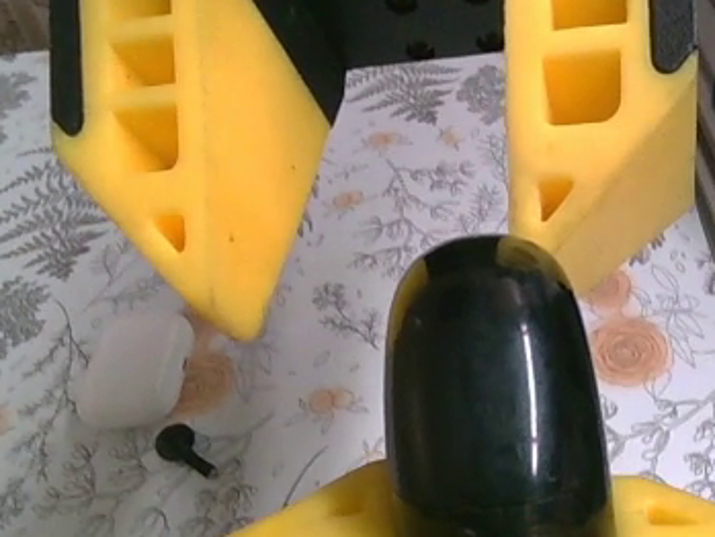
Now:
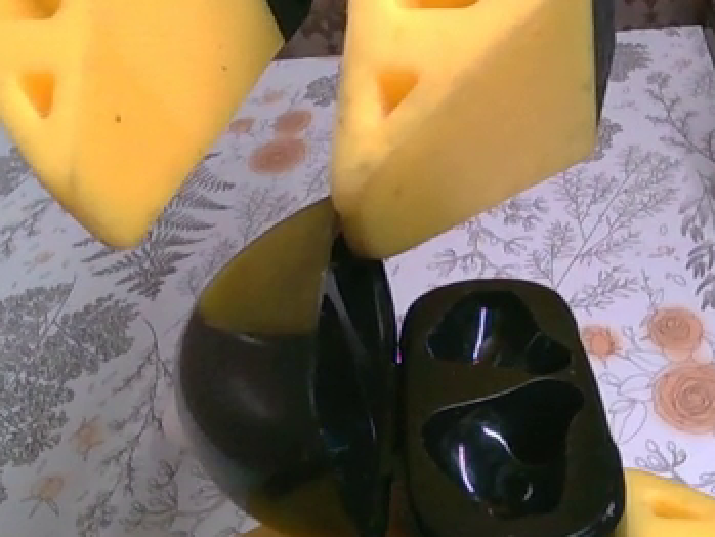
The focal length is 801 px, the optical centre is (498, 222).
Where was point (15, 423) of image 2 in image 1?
out of view
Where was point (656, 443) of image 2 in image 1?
hidden
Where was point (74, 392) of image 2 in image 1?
out of view
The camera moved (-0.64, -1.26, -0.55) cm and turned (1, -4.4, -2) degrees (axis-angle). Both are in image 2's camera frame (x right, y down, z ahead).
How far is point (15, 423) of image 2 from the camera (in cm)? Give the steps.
In image 1: out of view, so can't triangulate
Depth by eye: about 40.0 cm
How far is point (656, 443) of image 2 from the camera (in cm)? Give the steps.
In image 1: hidden, so can't triangulate
Depth by eye: about 34.9 cm
